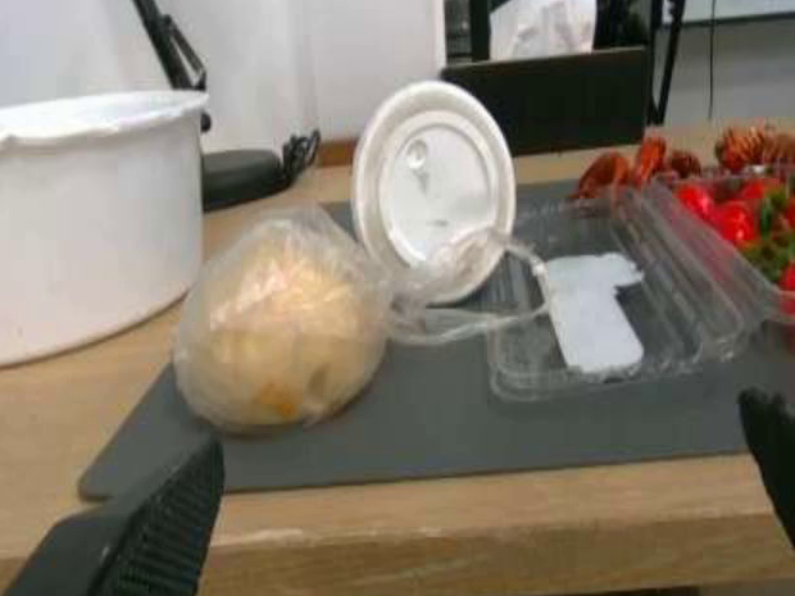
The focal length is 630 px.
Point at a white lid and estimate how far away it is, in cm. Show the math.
Location: (432, 163)
Endpoints: (353, 200), (505, 142)
Size in pixels = sqrt((505 - 353)^2 + (200 - 142)^2) = 163 px
Actual size: about 8.6 cm
Distance from the camera = focal length * actual size / size in pixels = 630 * 8.6 / 163 = 33.2 cm
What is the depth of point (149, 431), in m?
0.272
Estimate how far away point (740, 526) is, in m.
0.196
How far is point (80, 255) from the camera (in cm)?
33.9
